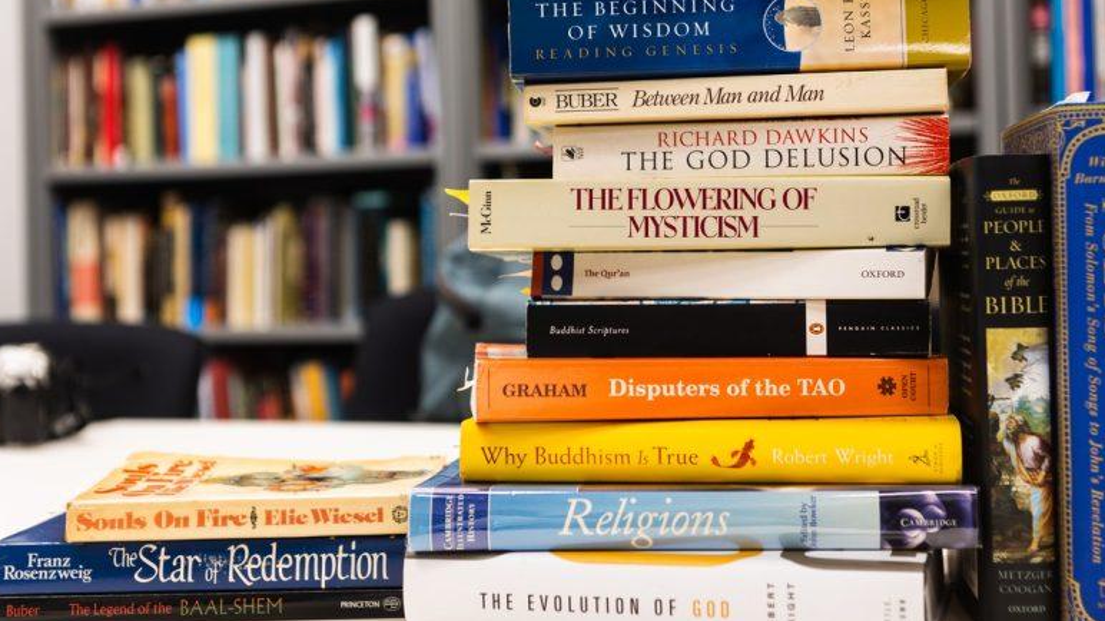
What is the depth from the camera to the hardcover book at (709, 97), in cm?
66.8
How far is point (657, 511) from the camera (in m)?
0.612
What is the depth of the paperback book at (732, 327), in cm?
65.1
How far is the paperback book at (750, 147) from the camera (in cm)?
67.1
